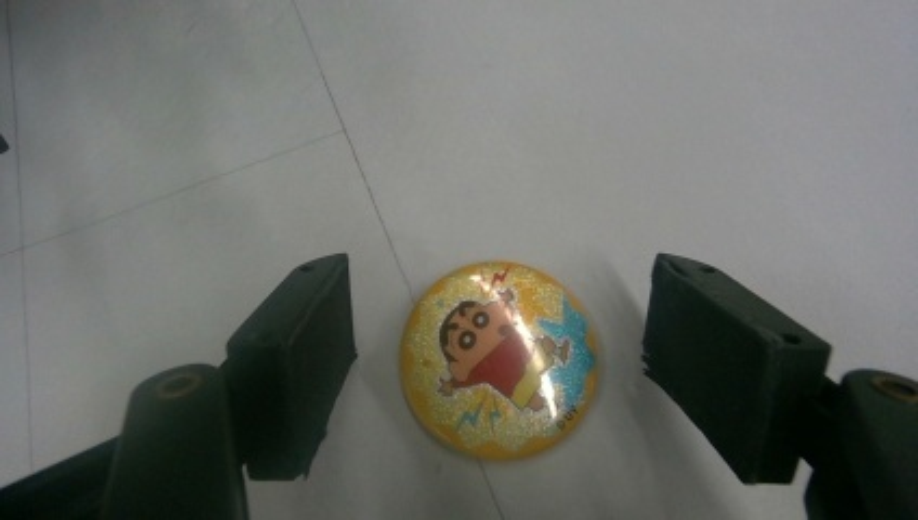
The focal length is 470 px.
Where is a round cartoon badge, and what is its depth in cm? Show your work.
Pixel: (499, 341)
Edges: (499, 263), (499, 458)
Size in the image = 458 - 263 = 195 px
Real size ≈ 4.2 cm
Depth = focal length * real size / size in the image = 470 * 4.2 / 195 = 10.1 cm
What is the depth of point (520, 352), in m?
0.102
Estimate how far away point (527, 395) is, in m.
0.099
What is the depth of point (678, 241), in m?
0.117
